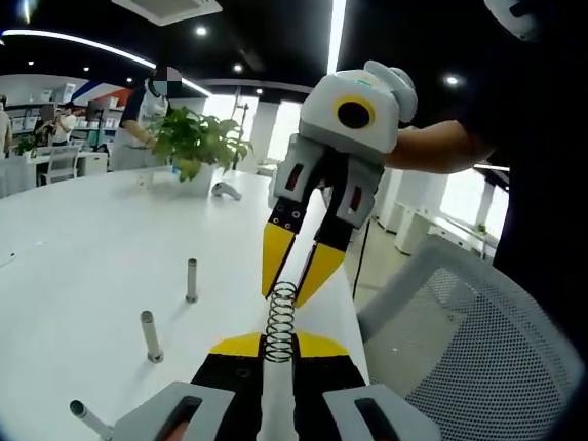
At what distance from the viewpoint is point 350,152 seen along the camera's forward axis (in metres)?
0.165

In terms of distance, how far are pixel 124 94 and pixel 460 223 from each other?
796.5cm

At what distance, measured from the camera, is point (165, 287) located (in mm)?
244

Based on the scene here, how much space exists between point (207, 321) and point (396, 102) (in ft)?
0.897

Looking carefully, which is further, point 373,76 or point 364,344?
point 364,344

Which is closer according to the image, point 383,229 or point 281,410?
point 281,410

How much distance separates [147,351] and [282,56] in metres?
4.467

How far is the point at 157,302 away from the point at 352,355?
0.794 ft

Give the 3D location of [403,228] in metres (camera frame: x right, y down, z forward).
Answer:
(1.927, 0.113, 3.462)

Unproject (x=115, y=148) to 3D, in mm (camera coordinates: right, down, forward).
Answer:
(-1204, -522, 1048)

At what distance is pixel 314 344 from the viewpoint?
0.290 ft

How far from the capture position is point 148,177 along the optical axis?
0.685m

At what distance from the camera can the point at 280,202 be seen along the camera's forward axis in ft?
0.495

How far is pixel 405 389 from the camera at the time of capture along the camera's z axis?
0.158 metres

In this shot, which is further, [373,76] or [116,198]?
[116,198]

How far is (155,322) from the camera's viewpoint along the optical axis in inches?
7.14

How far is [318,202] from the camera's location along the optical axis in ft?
3.830
